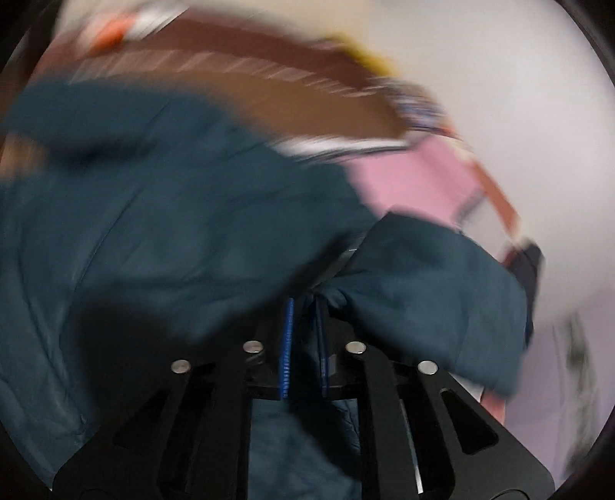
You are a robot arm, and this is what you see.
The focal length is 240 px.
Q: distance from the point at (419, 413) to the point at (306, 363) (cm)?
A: 9
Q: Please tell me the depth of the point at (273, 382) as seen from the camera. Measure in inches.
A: 3
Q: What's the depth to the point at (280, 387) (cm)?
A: 7
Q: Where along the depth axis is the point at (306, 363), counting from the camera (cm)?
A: 13
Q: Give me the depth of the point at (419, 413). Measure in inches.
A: 2
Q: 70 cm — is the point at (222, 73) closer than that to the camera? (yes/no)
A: Yes
